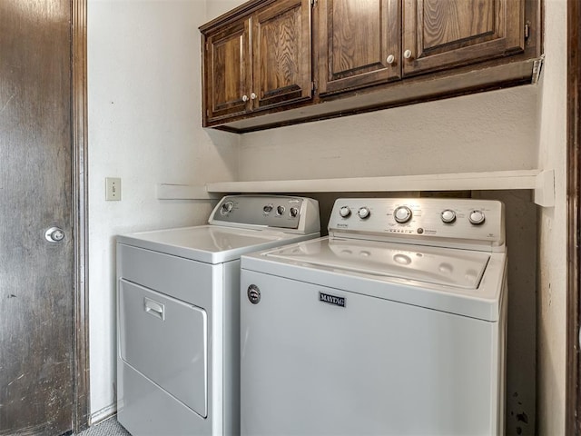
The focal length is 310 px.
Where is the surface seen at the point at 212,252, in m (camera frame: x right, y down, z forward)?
(-0.26, 0.12, 1.07)

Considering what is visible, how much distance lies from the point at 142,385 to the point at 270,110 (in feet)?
4.74

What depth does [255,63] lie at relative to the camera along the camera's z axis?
1.68 meters

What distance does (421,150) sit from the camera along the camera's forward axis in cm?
153

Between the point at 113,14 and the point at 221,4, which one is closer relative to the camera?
the point at 113,14

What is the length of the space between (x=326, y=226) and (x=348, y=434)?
112cm

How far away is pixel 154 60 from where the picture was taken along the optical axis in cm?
172

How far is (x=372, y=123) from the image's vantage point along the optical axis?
65.4 inches

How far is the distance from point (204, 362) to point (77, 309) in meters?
0.77

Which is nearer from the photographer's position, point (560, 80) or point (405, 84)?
point (560, 80)

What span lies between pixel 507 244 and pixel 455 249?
1.32ft

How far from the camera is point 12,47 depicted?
49.3 inches

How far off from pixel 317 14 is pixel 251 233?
1074mm

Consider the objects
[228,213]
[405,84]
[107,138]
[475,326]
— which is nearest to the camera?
[475,326]

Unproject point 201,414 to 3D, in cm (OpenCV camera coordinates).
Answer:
(-31, 70, 112)

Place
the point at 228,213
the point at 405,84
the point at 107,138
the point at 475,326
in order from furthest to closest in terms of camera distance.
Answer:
the point at 228,213 → the point at 107,138 → the point at 405,84 → the point at 475,326

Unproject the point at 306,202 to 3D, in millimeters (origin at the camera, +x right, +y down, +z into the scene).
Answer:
(80, -80, 1583)

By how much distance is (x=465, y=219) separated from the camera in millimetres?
1151

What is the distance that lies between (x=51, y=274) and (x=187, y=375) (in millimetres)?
775

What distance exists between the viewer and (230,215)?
6.10 ft

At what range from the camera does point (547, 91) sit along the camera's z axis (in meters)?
0.92

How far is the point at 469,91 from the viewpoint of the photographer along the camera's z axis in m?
1.38
